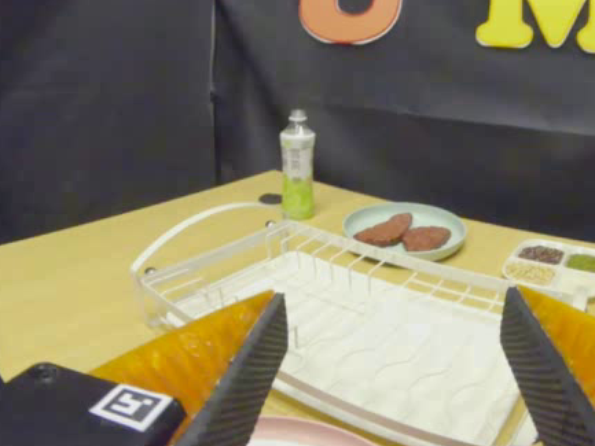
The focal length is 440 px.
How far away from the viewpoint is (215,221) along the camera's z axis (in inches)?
32.09

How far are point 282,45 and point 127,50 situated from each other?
39.5 centimetres

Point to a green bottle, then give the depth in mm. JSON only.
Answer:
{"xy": [296, 166], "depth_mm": 755}

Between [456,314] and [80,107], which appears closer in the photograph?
[456,314]

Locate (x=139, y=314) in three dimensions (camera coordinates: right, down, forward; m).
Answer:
(-0.198, 0.138, 0.514)

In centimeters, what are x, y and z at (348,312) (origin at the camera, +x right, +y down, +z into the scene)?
(5.3, 11.8, 49.7)

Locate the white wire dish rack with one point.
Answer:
(359,320)

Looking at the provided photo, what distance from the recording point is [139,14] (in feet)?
3.010

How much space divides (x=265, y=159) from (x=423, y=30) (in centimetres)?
57.2

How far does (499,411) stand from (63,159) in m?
0.987

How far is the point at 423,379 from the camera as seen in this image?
382 millimetres

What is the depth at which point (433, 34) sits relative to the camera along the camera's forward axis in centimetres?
79.5

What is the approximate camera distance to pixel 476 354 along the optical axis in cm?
40.8

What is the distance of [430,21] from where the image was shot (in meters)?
0.786

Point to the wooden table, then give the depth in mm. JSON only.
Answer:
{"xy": [57, 294], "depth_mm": 536}

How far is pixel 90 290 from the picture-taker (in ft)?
1.837

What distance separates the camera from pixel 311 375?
400 mm

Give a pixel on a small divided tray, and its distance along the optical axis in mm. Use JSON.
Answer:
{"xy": [559, 266], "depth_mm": 571}

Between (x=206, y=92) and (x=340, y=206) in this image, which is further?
(x=206, y=92)

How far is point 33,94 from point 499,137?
1006mm

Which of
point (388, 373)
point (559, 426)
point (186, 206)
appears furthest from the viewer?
point (186, 206)
